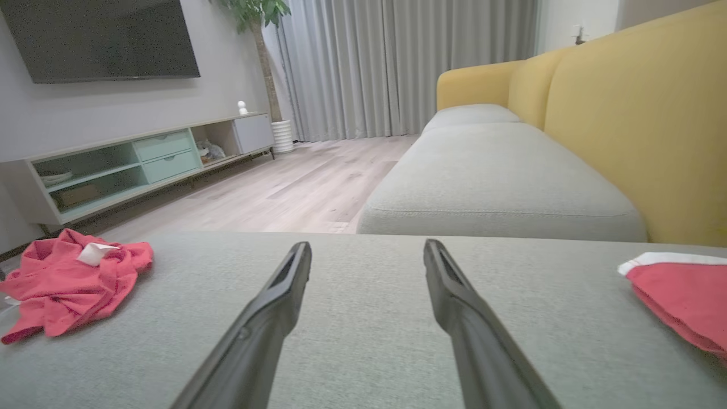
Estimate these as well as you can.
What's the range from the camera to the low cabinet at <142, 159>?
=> 1813 mm.
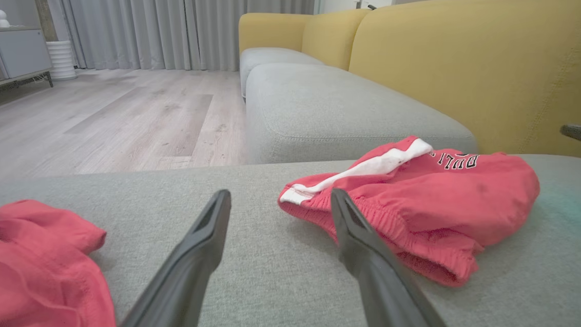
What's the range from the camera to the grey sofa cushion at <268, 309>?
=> 149 mm.
